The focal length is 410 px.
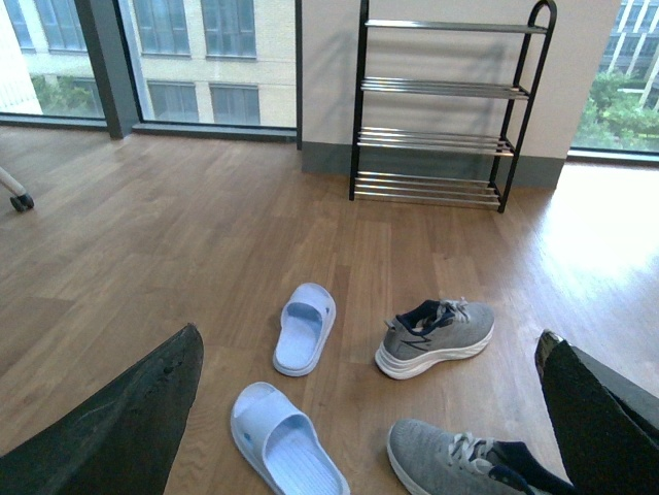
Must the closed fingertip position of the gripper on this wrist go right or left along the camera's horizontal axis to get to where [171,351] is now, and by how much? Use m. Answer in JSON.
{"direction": "left", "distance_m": 0.042}

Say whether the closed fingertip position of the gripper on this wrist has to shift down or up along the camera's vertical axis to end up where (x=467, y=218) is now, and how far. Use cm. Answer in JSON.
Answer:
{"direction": "up", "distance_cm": 12.9}

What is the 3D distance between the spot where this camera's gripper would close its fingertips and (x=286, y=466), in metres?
0.531

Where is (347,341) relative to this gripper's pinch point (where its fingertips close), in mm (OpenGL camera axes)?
(27, -148, -689)

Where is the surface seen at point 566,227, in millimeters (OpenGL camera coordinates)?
(709, 78, -1216)

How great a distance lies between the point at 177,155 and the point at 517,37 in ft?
4.373

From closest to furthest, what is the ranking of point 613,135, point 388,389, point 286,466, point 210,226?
point 286,466 < point 388,389 < point 210,226 < point 613,135

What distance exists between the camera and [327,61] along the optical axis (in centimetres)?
132.7

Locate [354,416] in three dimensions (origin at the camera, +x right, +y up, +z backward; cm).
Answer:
(4.1, -26.0, -65.5)

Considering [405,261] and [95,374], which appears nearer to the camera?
[95,374]

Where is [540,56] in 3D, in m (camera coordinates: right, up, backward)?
(0.604, 0.564, -1.164)

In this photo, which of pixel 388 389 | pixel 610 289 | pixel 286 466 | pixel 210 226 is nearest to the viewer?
pixel 286 466

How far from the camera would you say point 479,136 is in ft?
4.695

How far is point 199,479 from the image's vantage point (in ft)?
1.868

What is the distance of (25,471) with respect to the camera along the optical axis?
57 millimetres

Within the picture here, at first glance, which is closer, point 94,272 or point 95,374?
point 95,374

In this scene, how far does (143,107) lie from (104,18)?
1.358 ft

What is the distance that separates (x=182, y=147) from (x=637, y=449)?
6.443 ft

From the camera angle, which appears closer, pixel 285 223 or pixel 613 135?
pixel 285 223

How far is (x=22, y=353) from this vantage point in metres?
0.750

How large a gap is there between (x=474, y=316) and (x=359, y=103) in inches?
31.32

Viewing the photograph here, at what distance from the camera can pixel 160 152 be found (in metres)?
1.768

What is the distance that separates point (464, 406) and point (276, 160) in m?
1.281

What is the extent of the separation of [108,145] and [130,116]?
0.595 feet

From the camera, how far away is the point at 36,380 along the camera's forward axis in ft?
2.280

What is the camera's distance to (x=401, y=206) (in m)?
1.320

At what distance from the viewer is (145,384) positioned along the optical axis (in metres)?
0.077
